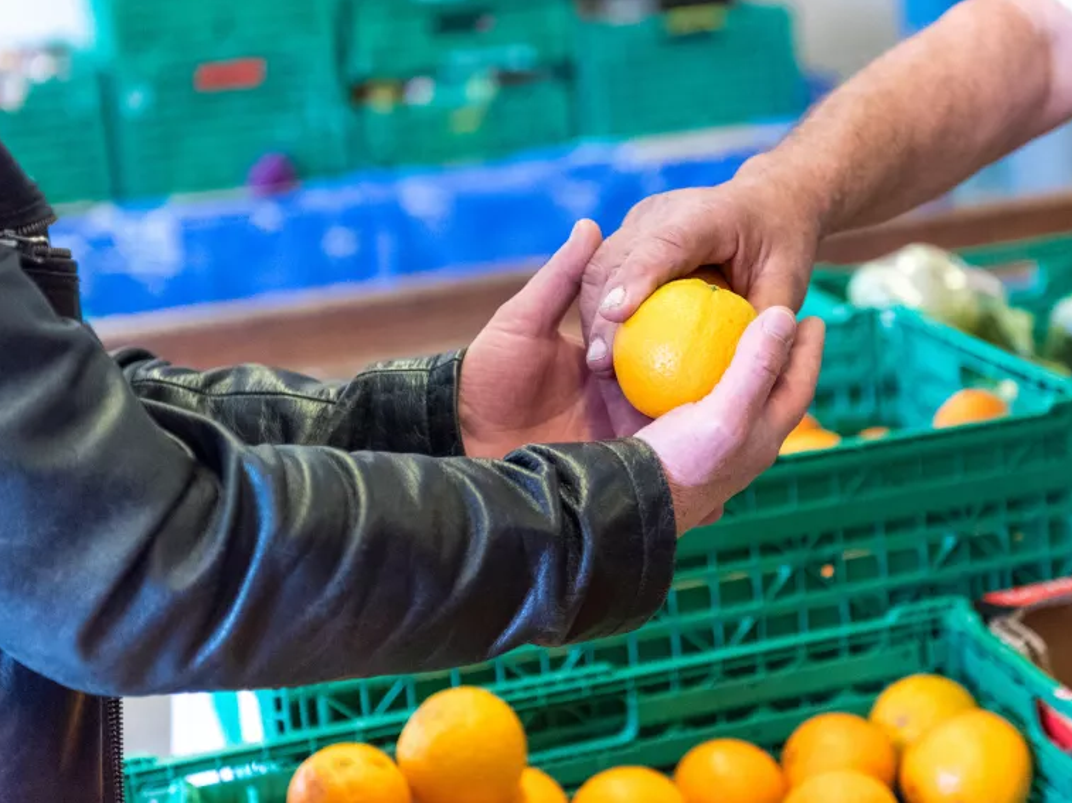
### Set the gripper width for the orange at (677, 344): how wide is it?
0.08 meters

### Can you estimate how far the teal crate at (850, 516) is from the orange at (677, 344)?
0.23 meters

